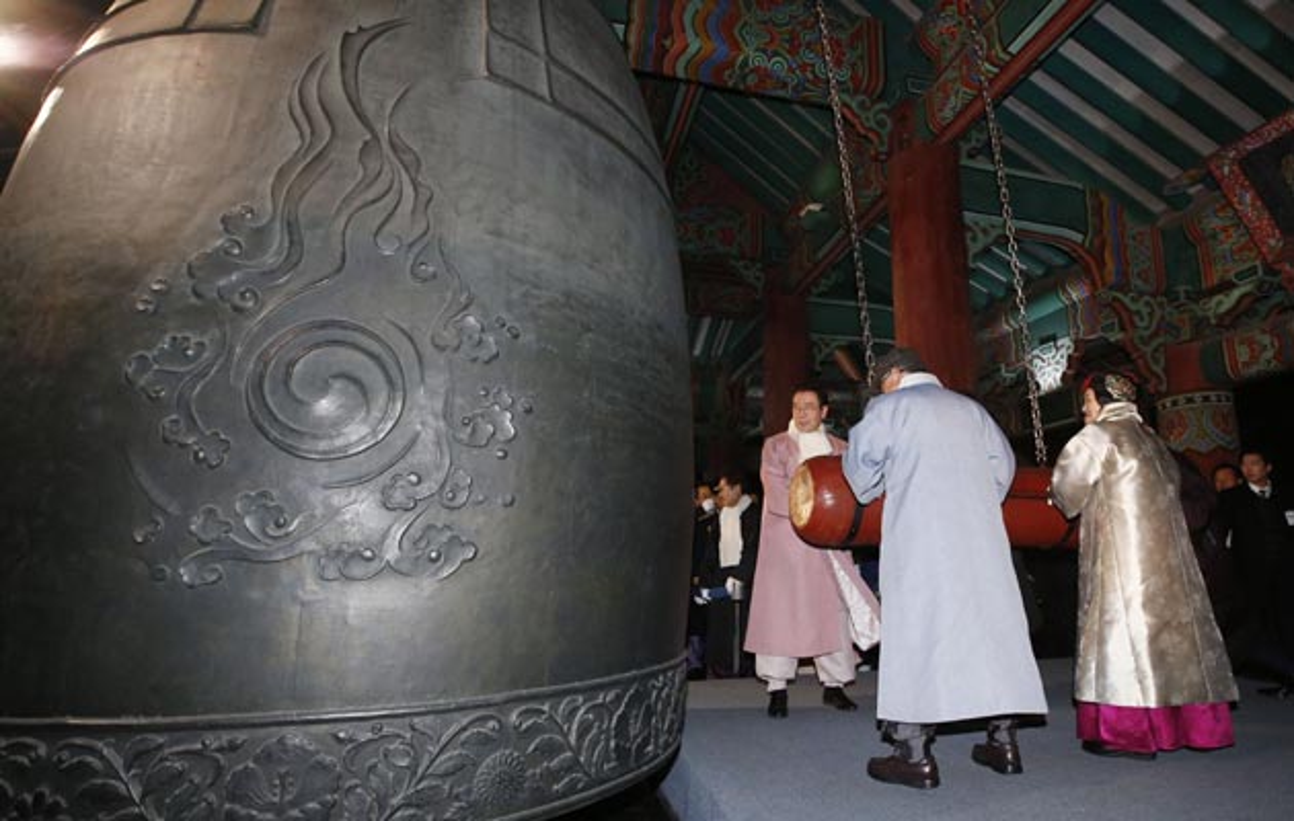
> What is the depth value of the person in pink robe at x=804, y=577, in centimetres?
479.9 centimetres
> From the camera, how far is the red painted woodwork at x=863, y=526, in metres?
3.743 metres
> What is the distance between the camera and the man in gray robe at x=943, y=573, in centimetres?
335.0 centimetres
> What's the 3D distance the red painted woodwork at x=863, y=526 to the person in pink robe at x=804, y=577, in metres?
1.139 metres
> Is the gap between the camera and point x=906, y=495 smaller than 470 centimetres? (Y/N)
Y
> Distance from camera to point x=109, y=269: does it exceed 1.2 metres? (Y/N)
Y
